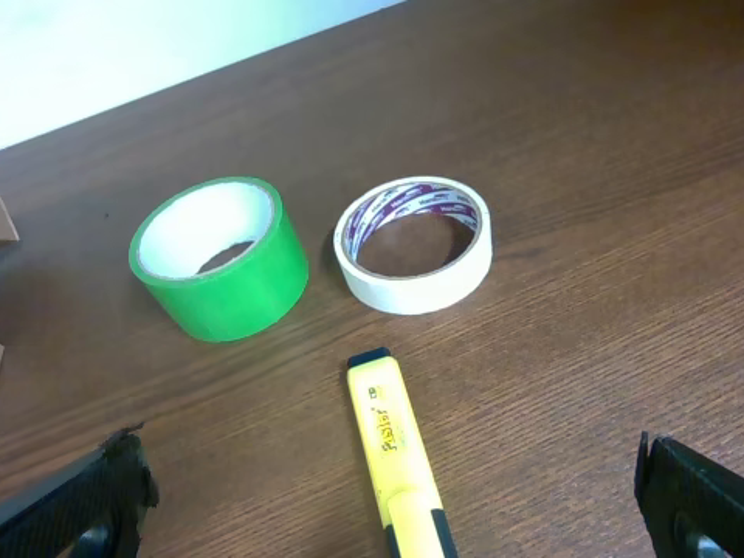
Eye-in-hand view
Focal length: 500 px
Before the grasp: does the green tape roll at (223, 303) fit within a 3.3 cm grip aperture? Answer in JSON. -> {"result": false}
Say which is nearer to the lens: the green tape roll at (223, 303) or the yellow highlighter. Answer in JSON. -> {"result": "yellow highlighter"}
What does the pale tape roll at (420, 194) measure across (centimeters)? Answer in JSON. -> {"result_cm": 8.5}
